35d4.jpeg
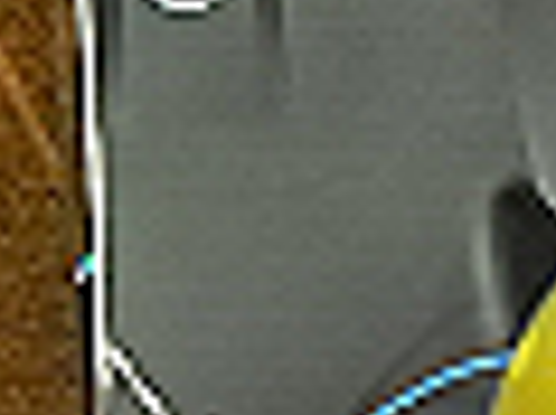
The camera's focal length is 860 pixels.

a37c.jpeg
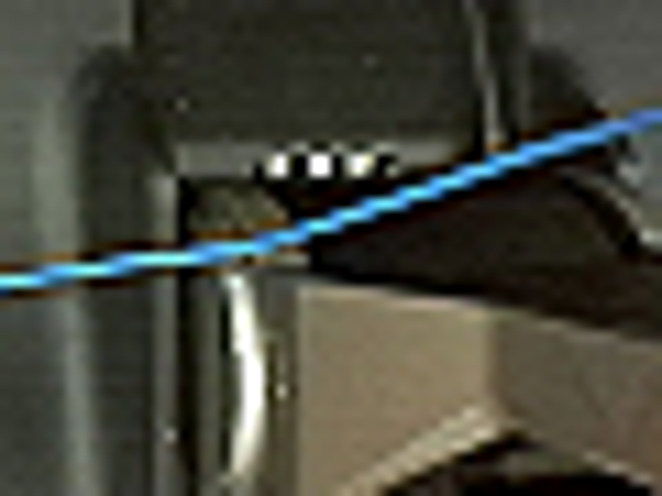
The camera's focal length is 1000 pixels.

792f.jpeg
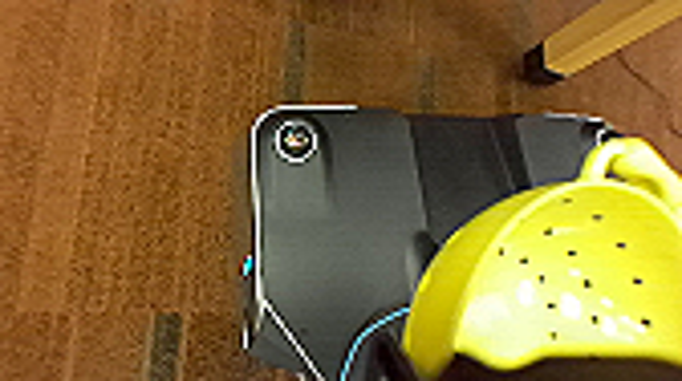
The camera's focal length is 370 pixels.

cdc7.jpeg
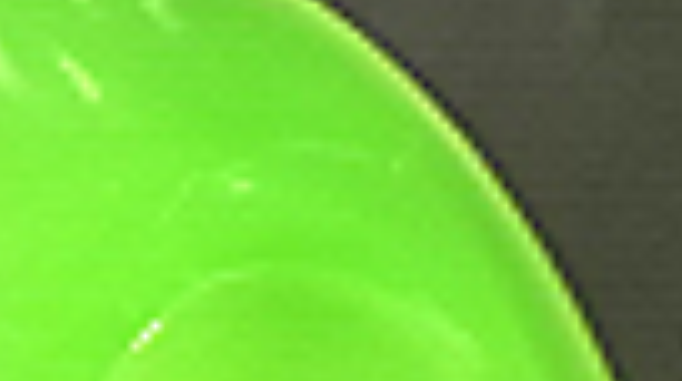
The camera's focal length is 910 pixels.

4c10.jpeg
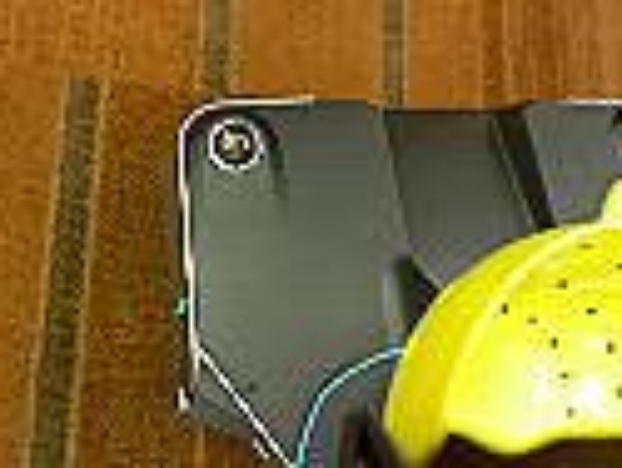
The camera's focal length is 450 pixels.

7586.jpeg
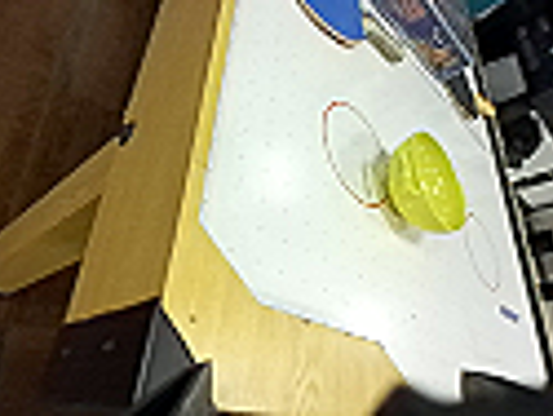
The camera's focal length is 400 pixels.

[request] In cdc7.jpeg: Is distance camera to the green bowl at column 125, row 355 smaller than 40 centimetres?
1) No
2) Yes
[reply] 2)
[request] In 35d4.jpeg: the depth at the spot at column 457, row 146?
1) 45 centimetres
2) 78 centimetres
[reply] 1)
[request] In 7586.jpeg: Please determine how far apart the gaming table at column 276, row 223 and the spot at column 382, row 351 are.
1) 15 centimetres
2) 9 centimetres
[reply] 1)
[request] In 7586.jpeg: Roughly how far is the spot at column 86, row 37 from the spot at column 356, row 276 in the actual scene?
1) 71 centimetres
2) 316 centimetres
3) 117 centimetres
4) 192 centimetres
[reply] 3)
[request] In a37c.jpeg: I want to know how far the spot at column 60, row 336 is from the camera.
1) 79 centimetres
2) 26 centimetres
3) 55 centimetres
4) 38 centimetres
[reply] 4)
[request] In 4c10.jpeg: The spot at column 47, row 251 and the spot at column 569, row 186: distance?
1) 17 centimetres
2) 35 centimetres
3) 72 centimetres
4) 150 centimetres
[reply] 3)
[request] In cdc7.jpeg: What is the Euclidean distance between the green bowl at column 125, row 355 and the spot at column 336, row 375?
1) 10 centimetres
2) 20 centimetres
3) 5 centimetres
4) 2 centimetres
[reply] 3)
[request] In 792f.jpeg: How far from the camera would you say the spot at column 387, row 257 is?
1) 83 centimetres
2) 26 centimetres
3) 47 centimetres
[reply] 3)
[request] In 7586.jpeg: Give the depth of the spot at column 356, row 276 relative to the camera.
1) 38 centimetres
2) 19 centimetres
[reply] 1)
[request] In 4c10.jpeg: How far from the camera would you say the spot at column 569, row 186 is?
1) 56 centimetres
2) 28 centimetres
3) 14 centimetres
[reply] 1)
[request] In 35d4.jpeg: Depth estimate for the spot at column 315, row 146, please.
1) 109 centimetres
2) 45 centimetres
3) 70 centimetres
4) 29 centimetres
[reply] 2)
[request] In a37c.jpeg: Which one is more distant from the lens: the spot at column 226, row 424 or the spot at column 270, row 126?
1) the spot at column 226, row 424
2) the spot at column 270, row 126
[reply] 2)
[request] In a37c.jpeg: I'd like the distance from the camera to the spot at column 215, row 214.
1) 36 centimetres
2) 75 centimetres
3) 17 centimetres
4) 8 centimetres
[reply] 1)
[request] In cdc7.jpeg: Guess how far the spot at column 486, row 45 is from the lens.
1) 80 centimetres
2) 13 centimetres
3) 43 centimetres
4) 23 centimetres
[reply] 3)
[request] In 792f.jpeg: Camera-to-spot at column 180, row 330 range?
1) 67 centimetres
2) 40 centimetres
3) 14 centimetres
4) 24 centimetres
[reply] 1)
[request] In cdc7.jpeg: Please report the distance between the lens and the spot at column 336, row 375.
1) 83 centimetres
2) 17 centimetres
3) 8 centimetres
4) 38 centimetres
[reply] 2)
